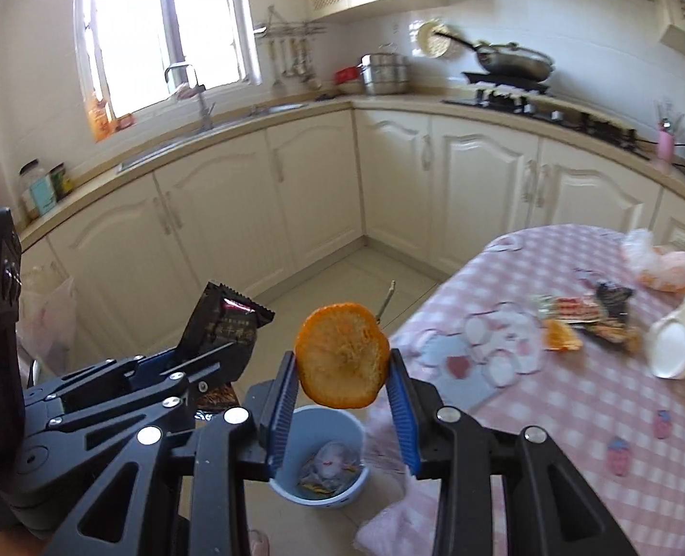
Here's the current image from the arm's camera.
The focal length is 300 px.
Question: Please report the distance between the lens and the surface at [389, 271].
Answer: 143.5 cm

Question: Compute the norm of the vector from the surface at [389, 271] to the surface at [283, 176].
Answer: 67.3 cm

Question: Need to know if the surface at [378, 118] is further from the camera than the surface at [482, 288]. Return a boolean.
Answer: true

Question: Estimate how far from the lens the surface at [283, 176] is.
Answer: 110.6 cm

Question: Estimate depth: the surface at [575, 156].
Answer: 58.9 cm

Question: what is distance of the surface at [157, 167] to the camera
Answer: 76.3 cm

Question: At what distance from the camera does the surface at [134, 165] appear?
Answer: 73.4 cm

